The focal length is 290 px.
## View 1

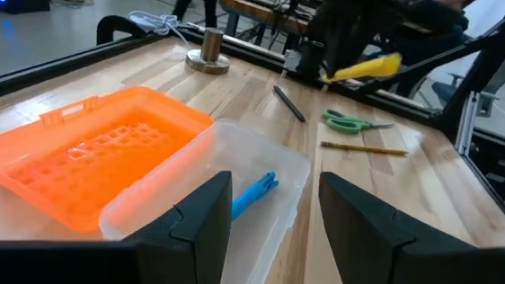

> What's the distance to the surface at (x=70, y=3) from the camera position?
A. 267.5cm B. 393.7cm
B. 393.7cm
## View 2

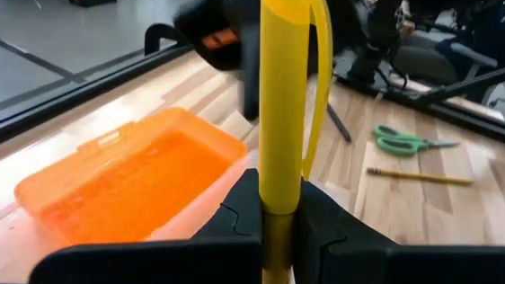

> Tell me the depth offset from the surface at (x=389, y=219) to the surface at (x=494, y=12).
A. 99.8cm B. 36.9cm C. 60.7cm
A. 99.8cm
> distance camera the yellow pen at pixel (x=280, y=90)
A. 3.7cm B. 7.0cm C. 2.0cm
B. 7.0cm
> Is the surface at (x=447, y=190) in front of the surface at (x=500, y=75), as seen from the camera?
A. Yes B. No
A. Yes
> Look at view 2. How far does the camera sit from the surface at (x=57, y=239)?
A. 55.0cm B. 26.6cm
B. 26.6cm
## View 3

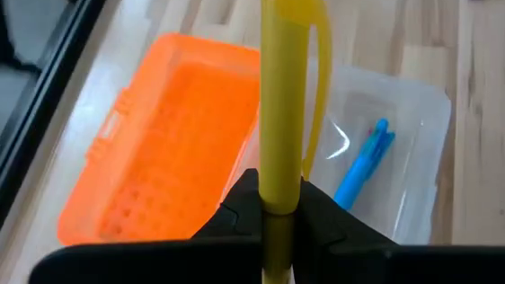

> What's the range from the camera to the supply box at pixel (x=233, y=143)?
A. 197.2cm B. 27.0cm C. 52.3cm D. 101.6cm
B. 27.0cm
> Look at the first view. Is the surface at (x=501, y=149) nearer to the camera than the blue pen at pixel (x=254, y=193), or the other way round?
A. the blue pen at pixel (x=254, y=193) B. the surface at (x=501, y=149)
A. the blue pen at pixel (x=254, y=193)
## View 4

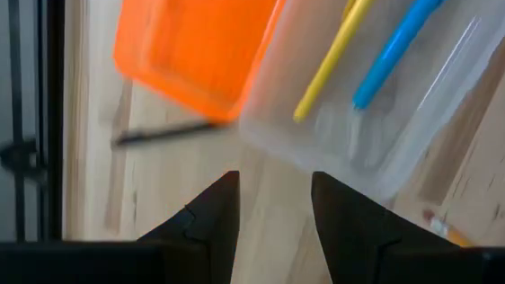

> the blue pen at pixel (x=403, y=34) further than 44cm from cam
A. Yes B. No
B. No
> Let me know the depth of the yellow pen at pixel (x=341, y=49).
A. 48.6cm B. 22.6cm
B. 22.6cm
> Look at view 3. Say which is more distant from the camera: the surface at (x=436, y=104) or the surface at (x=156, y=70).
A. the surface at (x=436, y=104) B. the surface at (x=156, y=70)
B. the surface at (x=156, y=70)
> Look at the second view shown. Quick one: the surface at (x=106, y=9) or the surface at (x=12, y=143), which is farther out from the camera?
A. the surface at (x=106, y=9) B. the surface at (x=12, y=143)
A. the surface at (x=106, y=9)
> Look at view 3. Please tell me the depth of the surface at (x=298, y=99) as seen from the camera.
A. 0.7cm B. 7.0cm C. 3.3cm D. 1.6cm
B. 7.0cm
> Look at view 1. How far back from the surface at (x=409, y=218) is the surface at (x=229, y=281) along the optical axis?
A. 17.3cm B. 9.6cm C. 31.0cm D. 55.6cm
A. 17.3cm
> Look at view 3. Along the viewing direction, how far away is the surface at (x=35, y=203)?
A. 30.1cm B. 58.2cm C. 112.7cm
A. 30.1cm
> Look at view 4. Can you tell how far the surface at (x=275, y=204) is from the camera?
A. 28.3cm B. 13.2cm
A. 28.3cm
